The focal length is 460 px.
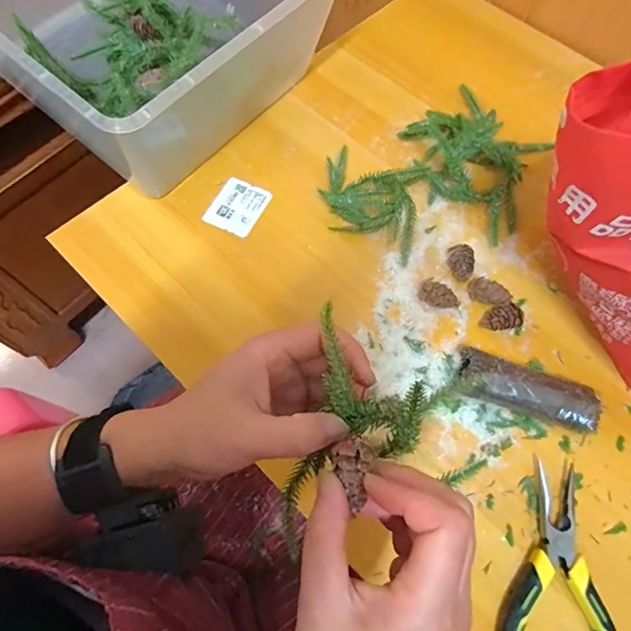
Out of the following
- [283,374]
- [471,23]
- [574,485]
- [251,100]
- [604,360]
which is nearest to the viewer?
[283,374]

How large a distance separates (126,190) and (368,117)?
0.901 ft

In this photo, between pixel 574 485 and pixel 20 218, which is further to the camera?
pixel 20 218

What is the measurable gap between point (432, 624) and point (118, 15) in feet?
1.818

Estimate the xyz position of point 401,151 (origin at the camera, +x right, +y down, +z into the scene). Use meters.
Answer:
(0.094, -0.178, 0.496)

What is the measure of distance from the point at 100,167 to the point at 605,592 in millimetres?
768

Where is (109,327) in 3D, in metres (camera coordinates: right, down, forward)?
(-0.447, 0.026, 0.989)

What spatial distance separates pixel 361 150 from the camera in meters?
0.500

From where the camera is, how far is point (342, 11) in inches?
30.46

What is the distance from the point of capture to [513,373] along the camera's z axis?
363 mm

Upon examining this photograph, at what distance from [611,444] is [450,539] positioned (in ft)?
0.887

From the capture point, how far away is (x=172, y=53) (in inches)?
17.22

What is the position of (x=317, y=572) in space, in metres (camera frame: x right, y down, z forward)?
(0.001, 0.110, 0.195)

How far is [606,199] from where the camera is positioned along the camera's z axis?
26.8 centimetres

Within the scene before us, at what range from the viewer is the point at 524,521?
1.131 feet

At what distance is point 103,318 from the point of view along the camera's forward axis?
97.4cm

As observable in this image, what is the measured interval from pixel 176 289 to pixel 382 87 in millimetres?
343

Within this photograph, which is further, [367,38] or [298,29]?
[367,38]

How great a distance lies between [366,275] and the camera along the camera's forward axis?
0.426 m

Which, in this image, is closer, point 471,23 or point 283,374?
point 283,374

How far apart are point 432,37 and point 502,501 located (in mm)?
530

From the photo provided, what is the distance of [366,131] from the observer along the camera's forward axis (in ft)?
1.666

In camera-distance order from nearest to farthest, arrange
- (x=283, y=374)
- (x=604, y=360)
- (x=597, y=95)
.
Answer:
(x=283, y=374) < (x=597, y=95) < (x=604, y=360)
